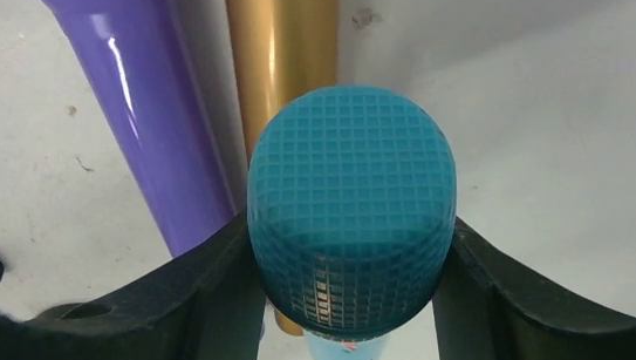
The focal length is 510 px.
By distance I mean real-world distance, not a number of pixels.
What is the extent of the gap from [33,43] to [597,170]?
232 millimetres

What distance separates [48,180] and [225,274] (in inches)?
7.49

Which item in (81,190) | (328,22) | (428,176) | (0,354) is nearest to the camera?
(0,354)

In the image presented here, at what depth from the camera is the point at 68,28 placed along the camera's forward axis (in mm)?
159

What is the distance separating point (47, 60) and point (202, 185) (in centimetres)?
8.3

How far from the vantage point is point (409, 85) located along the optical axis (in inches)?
7.50

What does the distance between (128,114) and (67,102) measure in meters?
0.06

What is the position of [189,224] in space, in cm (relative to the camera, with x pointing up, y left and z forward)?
(-1.7, 5.1, 20.8)

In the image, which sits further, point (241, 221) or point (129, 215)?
point (129, 215)

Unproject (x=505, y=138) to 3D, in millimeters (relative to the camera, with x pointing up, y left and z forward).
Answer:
(16, -75, 197)

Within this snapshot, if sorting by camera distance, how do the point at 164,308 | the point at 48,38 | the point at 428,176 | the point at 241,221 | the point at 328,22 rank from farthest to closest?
1. the point at 48,38
2. the point at 328,22
3. the point at 241,221
4. the point at 428,176
5. the point at 164,308

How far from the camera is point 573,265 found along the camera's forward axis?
23.2 centimetres

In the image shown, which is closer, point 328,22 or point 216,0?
point 328,22

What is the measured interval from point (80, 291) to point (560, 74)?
0.27 meters

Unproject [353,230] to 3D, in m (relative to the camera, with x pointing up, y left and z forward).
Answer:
(-0.009, -0.007, 0.095)

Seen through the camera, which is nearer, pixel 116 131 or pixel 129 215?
pixel 116 131

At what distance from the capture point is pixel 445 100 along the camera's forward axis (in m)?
0.19

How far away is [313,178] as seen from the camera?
0.326ft

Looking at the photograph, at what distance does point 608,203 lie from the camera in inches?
8.18

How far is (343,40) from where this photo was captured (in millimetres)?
184

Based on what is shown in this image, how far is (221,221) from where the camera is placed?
0.21 meters

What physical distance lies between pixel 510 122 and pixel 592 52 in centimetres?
3.9

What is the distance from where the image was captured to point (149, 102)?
0.565 feet
